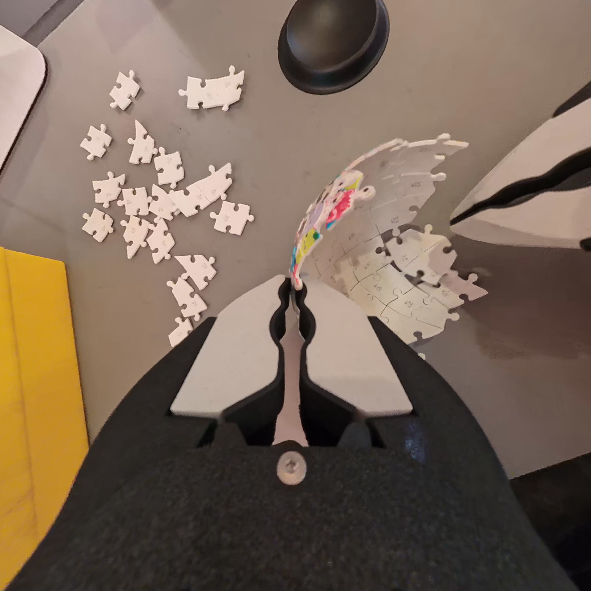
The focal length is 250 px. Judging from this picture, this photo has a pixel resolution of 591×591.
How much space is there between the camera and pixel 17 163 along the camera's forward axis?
0.923 feet

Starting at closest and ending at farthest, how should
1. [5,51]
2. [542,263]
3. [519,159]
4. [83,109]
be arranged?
1. [519,159]
2. [542,263]
3. [83,109]
4. [5,51]

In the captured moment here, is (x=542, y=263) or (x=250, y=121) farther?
(x=250, y=121)

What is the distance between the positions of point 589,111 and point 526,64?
0.125 metres

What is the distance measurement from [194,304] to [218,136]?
157mm

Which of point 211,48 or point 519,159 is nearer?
point 519,159

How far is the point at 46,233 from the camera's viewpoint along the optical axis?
0.887 ft

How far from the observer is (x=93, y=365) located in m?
0.254

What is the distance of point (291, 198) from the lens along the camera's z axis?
8.40 inches

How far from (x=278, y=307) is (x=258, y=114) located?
207mm

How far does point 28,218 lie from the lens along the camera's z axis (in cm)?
27.6

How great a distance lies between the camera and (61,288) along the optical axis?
0.832 feet

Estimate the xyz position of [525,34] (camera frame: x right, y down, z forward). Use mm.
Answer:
(165, -187, 178)

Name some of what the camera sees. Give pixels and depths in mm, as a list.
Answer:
- yellow board [31, 367]: 216 mm
- round black stand [332, 41]: 194 mm
- puzzle ball [377, 255]: 187 mm

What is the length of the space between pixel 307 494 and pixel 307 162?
8.78 inches

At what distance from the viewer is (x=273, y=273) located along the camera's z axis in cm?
21.6

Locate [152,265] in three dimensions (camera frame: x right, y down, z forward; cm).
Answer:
(-13.9, -2.9, 24.2)

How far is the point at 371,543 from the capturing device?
0.132 feet
